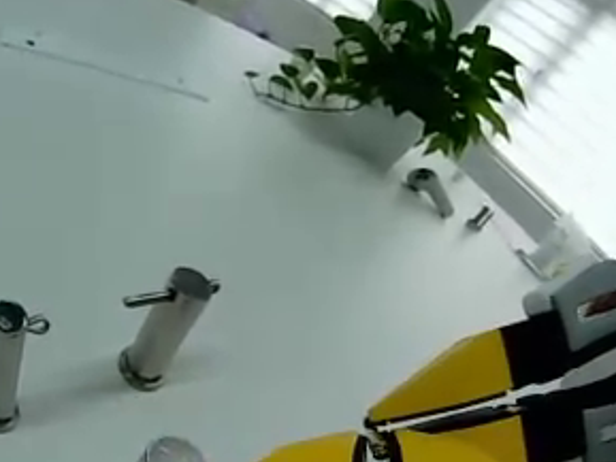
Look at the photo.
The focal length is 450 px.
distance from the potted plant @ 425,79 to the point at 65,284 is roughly 76 centimeters
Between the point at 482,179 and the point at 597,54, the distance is 102 centimeters.
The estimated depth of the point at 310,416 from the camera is 25 centimeters.
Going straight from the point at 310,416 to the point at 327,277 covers 17 centimeters.
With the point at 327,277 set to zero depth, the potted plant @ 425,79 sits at 40 centimeters.
